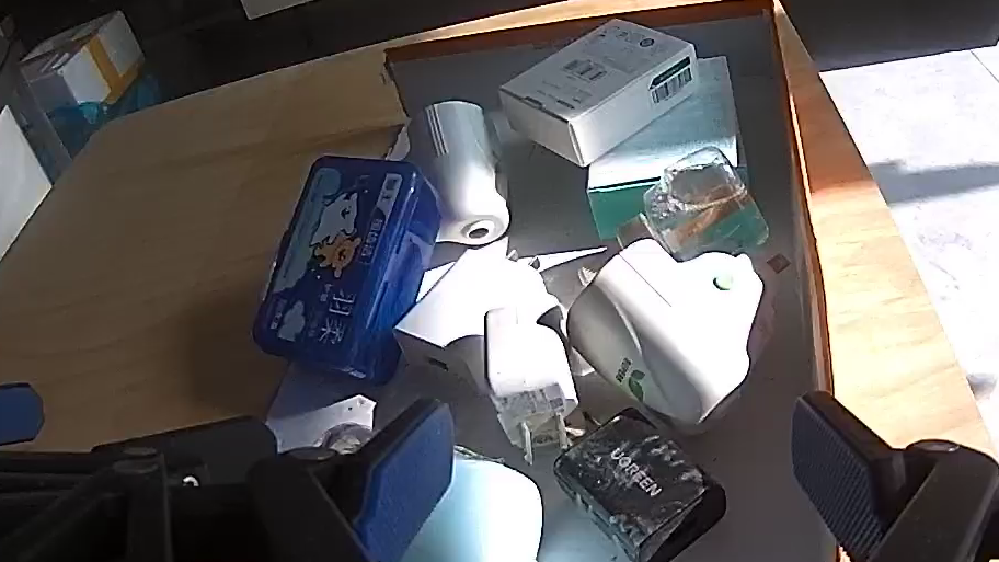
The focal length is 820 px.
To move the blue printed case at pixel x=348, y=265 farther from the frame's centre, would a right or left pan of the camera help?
right
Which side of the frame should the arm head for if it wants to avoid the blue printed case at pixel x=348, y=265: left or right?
right
